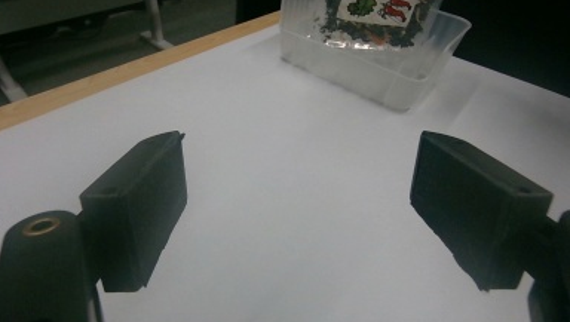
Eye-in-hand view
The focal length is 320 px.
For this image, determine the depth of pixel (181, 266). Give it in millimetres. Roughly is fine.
246

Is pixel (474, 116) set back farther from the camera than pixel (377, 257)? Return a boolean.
true

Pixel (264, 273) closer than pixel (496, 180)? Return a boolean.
false

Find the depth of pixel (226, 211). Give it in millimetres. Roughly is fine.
286

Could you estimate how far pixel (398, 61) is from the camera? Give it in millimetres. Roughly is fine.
461

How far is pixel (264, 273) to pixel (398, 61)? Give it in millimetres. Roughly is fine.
360

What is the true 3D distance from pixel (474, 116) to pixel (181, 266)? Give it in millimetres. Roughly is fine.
417

